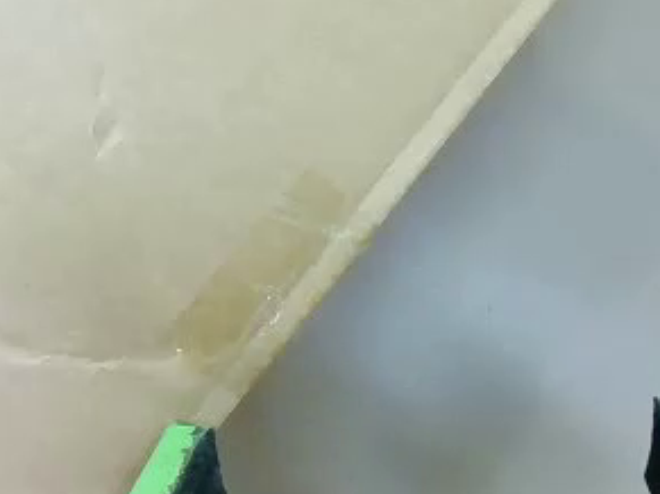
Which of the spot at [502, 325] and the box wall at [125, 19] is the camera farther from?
Looks like the spot at [502, 325].
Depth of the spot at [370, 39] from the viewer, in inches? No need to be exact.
It's about 6 in away.
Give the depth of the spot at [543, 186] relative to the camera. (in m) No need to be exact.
Maybe 0.27 m.
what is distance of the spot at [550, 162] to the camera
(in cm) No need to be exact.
Its depth is about 27 cm.
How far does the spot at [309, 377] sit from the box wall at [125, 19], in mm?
Just about 152 mm.
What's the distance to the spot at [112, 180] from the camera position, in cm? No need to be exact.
Its depth is about 14 cm.
